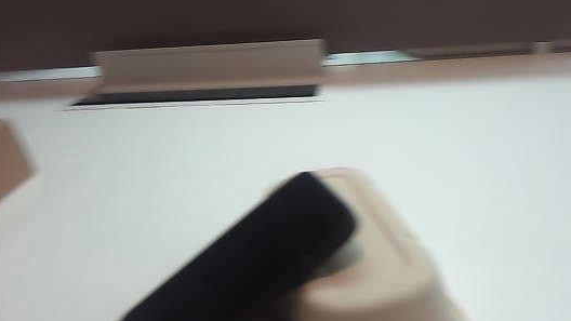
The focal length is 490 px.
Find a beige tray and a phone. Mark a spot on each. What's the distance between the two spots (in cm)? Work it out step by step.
Beige tray: at (381, 310), depth: about 26.4 cm
Phone: at (229, 293), depth: about 27.7 cm
Gap across the image: about 8.4 cm
Depth gap = 27.7 - 26.4 = 1.3 cm
Distance = sqrt(gap across the image^2 + depth gap^2) = sqrt(8.4^2 + 1.3^2) = 8.5 cm
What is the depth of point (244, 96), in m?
0.707
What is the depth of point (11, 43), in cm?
84.0
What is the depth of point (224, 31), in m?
0.775
